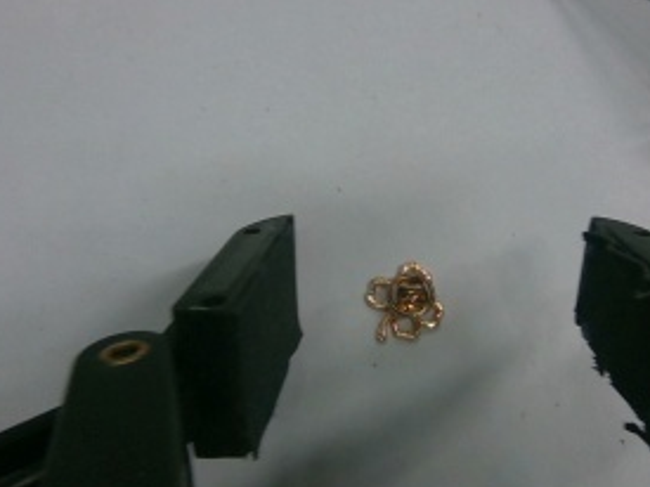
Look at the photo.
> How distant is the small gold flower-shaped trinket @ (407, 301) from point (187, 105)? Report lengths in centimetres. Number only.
8.3
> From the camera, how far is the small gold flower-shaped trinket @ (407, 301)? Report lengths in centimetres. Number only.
12.7
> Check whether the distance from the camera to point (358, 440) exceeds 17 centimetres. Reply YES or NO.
NO
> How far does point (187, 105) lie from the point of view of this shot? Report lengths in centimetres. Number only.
15.0
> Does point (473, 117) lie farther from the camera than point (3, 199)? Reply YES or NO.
YES
